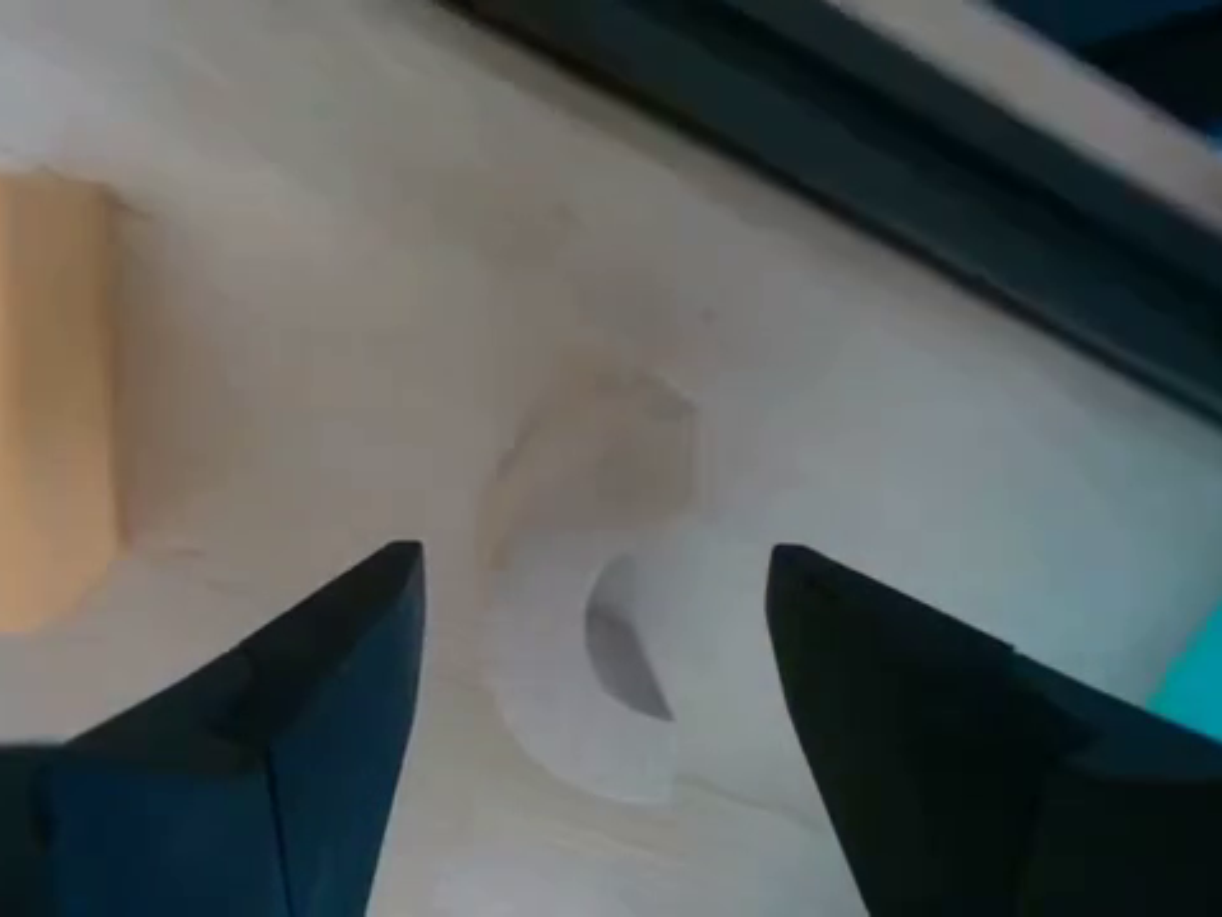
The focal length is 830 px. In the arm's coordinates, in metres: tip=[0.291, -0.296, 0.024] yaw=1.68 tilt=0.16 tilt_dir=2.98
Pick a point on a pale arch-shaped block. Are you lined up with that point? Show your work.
Pale arch-shaped block: pixel (607, 635)
Going straight down, the gripper lands at: (560, 519)
Error right in the image: about 0.009 m
Error up in the image: about -0.022 m
Image right, in the arm's axes = (cos(yaw), sin(yaw)) = (cos(1.68), sin(1.68)) = (-0.109, 0.994)
Image up, in the arm's axes = (-sin(yaw), cos(yaw)) = (-0.994, -0.109)
Move = error right * image right + error up * image up = 0.009 * (-0.109, 0.994) + (-0.022) * (-0.994, -0.109) = (0.021, 0.011) m
Target = tip + move = (0.291, -0.296) + (0.021, 0.011) = (0.312, -0.285) m
Distance to move = sqrt(0.021^2 + 0.011^2) = 0.024 m
Lined up (within 0.02 m)? 0.024 >= 0.02, so no
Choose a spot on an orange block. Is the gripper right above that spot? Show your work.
Orange block: pixel (3, 396)
Going straight down, the gripper lands at: (560, 519)
Error right in the image: about -0.072 m
Error up in the image: about 0.027 m
Image right, in the arm's axes = (cos(yaw), sin(yaw)) = (cos(1.68), sin(1.68)) = (-0.109, 0.994)
Image up, in the arm's axes = (-sin(yaw), cos(yaw)) = (-0.994, -0.109)
Move = error right * image right + error up * image up = -0.072 * (-0.109, 0.994) + 0.027 * (-0.994, -0.109) = (-0.019, -0.075) m
Target = tip + move = (0.291, -0.296) + (-0.019, -0.075) = (0.272, -0.371) m
Distance to move = sqrt((-0.019)^2 + (-0.075)^2) = 0.077 m
Lined up (within 0.02 m)? 0.077 >= 0.02, so no
